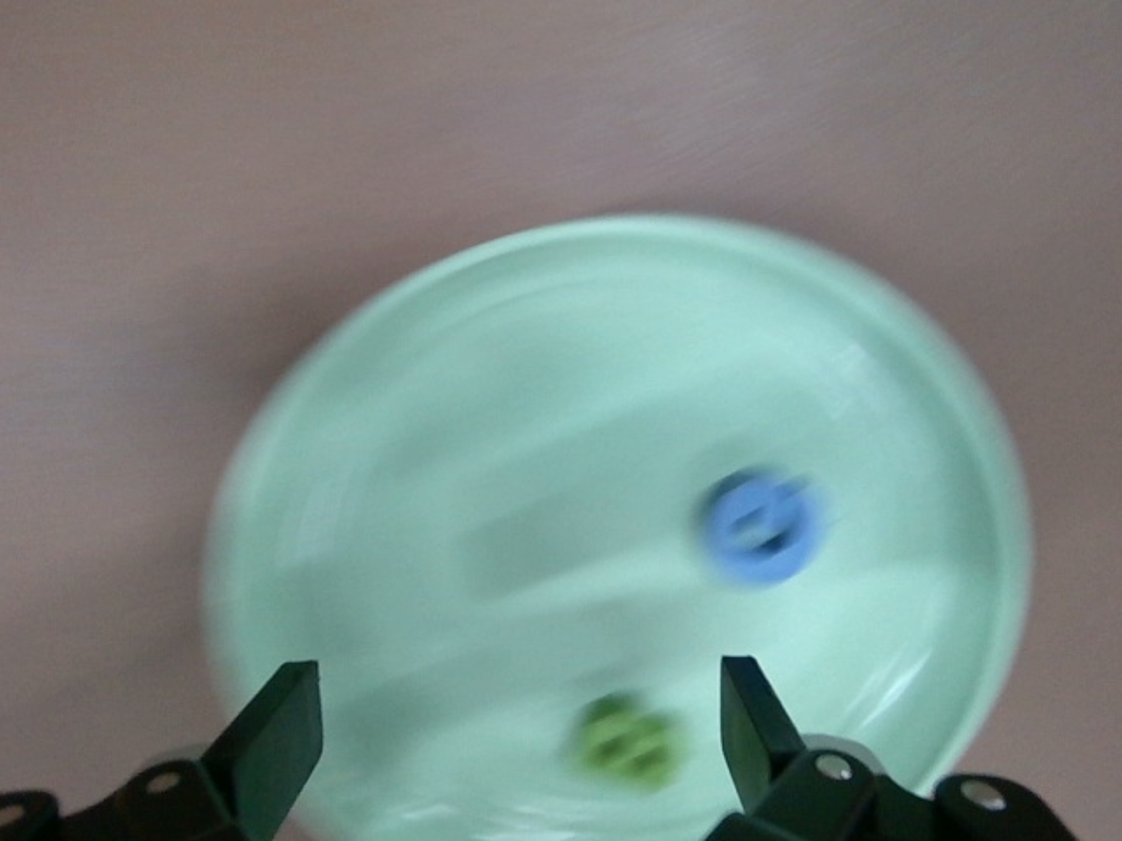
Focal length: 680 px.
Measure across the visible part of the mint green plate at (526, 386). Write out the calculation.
Actual size ≈ 22.8 cm
Edges: (211, 529), (1029, 529)
Apparent size = 1029 − 211 = 818 px
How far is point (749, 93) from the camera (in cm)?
15.7
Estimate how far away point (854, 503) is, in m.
0.179
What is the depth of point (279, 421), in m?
0.153
